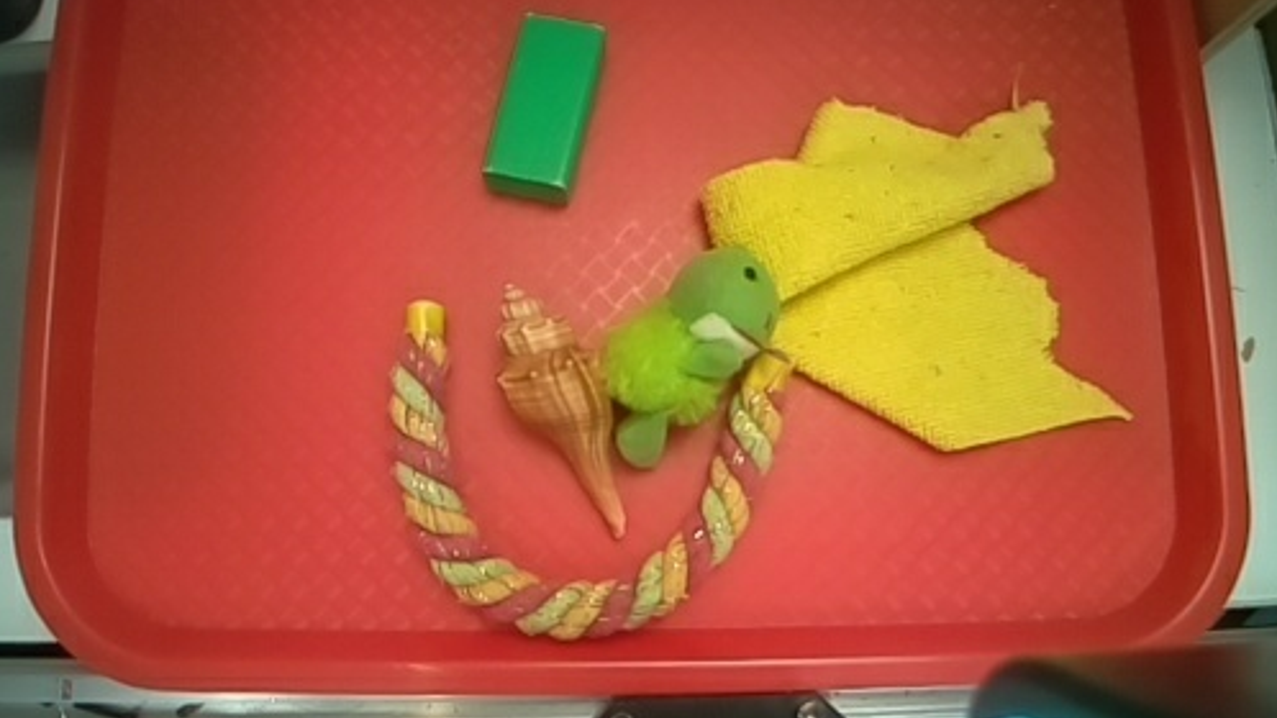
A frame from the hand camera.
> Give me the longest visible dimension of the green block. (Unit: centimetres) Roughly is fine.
7 cm
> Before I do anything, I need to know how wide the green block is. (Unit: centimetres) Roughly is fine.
3 cm
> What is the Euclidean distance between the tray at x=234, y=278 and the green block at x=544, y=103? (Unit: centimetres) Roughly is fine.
13 cm
